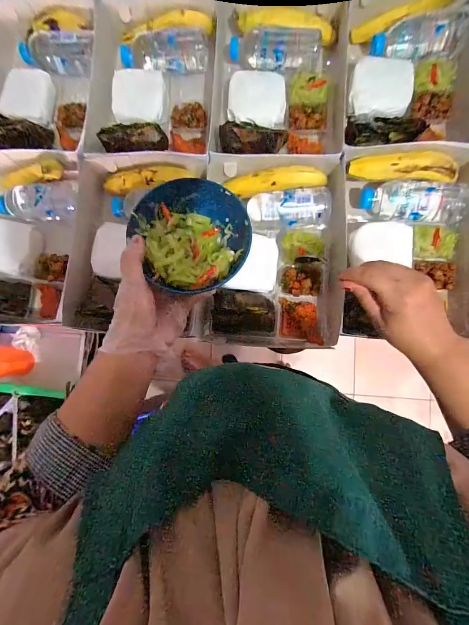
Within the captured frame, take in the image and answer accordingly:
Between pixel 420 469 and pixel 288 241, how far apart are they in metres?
0.355

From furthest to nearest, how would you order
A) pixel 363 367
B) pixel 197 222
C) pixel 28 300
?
pixel 363 367 > pixel 28 300 > pixel 197 222

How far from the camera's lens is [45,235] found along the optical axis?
1.749ft

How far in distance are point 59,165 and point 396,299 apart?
533mm

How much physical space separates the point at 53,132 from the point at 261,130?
380 millimetres

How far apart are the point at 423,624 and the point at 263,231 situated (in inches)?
17.83

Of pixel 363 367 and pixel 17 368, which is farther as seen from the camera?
pixel 363 367

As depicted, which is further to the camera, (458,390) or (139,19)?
(139,19)

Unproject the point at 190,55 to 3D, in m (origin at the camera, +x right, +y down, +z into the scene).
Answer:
(-0.076, -0.440, 0.511)

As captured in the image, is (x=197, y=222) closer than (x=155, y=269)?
No

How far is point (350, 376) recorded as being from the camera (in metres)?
1.232

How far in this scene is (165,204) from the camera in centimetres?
36.4

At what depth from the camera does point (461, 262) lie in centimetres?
46.2

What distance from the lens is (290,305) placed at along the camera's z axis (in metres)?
0.492

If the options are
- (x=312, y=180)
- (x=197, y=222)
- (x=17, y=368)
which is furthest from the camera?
(x=17, y=368)

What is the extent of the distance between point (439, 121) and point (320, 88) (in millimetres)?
202

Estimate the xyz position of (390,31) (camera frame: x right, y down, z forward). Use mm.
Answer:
(255, -460, 487)

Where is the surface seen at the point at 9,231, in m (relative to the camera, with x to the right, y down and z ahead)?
(-0.366, -0.133, 0.490)

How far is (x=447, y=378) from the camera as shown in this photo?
317 millimetres

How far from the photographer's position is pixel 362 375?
1210 millimetres

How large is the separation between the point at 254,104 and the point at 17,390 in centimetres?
74.8

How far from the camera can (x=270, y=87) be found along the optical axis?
19.44 inches

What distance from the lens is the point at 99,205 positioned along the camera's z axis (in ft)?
1.689
